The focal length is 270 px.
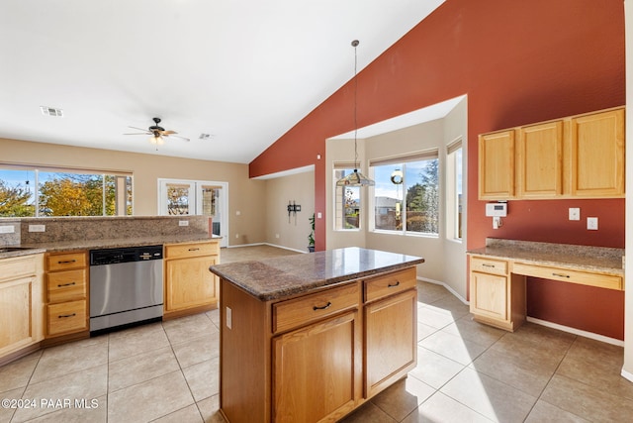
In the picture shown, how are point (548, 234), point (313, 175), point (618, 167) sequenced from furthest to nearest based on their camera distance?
1. point (313, 175)
2. point (548, 234)
3. point (618, 167)

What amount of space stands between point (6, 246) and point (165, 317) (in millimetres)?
1621

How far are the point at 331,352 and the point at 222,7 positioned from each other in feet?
12.3

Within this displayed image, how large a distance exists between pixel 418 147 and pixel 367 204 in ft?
4.87

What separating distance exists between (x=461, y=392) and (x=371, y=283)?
1081 millimetres

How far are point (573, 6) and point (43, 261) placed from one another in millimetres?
5630

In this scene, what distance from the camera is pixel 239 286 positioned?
139 cm

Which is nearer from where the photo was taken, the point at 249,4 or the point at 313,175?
the point at 249,4

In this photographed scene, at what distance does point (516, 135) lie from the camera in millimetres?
2791

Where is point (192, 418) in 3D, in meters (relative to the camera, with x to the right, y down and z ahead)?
(-0.77, 1.29, 1.67)

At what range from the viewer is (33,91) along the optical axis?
4.06 metres

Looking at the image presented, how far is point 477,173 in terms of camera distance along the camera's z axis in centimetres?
337

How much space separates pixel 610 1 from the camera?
2.45 meters

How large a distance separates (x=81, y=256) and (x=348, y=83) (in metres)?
4.87

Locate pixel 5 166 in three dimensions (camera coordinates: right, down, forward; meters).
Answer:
(-6.47, -0.93, 5.58)

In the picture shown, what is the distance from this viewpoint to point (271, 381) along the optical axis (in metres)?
1.29

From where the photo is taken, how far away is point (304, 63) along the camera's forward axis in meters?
4.36

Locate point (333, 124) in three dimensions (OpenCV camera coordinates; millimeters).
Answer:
(356, -1791, 5516)

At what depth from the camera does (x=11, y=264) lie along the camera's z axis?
7.30ft

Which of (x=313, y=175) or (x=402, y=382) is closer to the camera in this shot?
(x=402, y=382)

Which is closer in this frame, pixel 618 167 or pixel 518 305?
pixel 618 167

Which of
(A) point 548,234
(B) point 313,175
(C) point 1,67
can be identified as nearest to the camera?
(A) point 548,234

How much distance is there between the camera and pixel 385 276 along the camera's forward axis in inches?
71.3
